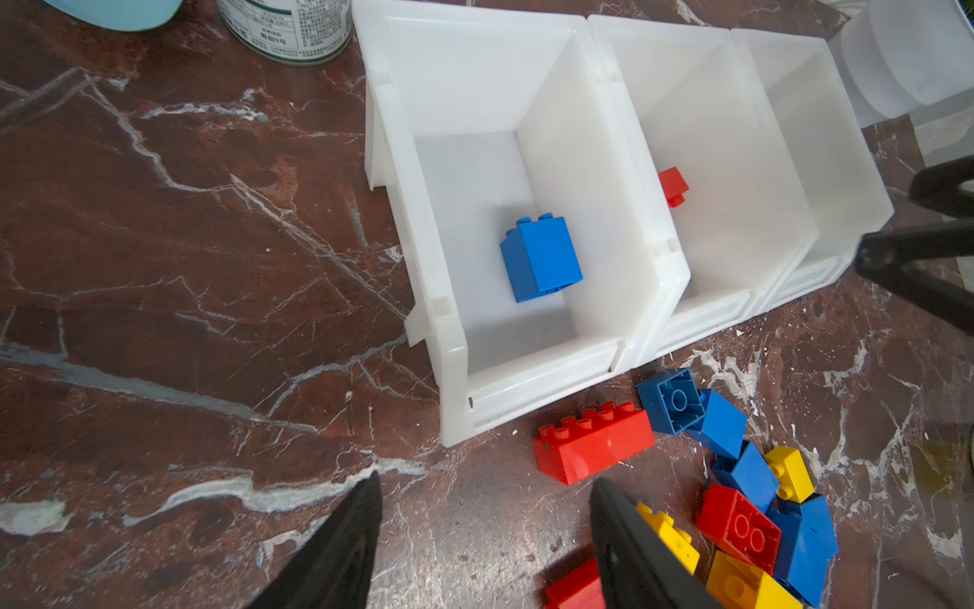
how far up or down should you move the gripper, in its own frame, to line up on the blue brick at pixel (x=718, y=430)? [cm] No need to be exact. 10 centimeters down.
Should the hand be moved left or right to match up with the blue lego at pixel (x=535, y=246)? Right.
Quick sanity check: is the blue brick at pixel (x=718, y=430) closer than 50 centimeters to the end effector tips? Yes.
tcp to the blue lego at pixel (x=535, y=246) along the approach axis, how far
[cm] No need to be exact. Around 13 centimeters.
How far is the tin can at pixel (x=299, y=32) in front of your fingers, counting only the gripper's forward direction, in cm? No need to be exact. Around 17 centimeters.
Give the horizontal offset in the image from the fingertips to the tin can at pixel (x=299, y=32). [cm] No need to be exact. 10 centimeters left.
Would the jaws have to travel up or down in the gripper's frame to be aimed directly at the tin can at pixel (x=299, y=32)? Up.
